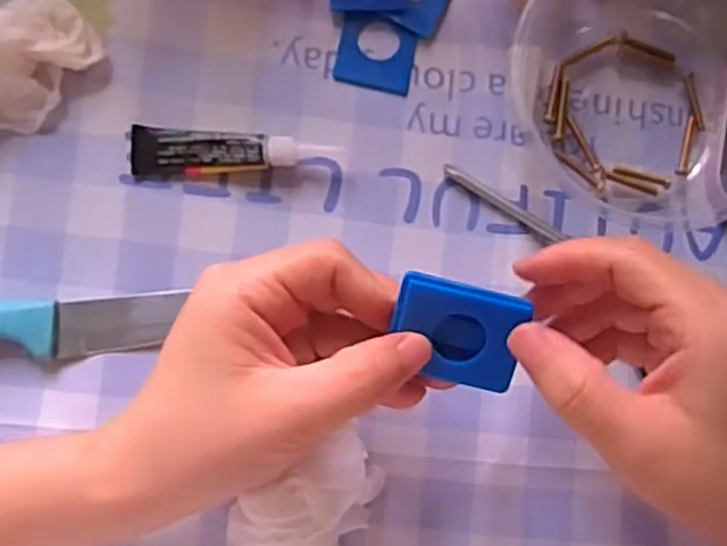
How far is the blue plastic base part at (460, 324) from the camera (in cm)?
25.8
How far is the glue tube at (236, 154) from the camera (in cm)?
30.9
